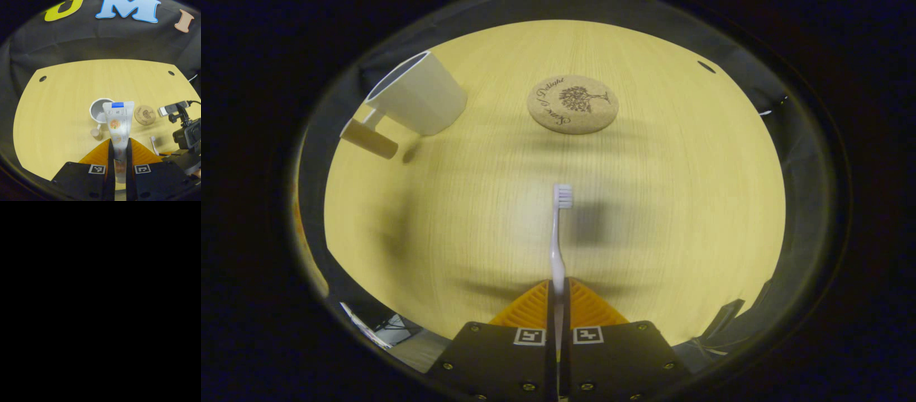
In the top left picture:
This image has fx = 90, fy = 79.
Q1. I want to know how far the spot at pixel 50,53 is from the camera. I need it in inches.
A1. Approximately 21 in

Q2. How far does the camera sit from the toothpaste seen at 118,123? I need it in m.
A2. Approximately 0.11 m

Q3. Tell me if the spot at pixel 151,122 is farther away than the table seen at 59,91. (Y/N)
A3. N

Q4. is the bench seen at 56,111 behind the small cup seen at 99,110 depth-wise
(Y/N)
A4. Y

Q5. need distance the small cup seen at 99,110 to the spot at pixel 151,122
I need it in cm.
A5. Approximately 22 cm

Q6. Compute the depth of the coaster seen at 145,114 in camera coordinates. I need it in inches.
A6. Approximately 13 in

